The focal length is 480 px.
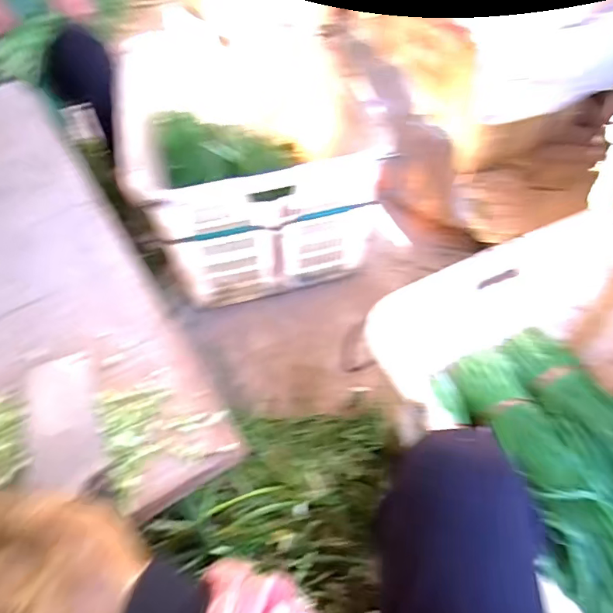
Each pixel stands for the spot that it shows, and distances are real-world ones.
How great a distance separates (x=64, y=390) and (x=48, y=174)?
430 mm

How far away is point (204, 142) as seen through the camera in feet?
3.827

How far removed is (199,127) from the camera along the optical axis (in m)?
1.147

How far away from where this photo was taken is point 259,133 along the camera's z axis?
133.3cm

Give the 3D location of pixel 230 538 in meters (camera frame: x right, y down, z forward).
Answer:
(-0.099, 0.302, 0.623)

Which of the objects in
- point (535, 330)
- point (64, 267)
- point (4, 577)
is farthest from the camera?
point (535, 330)

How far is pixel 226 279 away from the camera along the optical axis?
1.000 meters

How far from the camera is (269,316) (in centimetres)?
108.1

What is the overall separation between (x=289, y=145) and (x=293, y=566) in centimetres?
107.4

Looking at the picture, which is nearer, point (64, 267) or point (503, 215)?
point (64, 267)

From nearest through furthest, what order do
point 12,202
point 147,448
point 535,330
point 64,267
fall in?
1. point 147,448
2. point 64,267
3. point 12,202
4. point 535,330

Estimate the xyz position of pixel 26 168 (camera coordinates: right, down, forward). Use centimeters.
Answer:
(-45.6, -22.5, 78.1)

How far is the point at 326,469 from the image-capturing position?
727 millimetres

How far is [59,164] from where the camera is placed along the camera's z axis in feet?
2.587

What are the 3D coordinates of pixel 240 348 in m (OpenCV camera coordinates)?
(-0.142, 0.091, 1.028)

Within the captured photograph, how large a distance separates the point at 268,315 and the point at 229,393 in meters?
0.201

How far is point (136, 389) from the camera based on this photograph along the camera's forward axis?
519 mm

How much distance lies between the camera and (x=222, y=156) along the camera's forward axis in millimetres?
1206

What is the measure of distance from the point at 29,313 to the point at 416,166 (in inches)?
31.95

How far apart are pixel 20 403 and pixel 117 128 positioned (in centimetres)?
59.6

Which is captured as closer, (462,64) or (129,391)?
(129,391)

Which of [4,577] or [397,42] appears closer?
[4,577]

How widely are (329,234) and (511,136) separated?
2.050ft
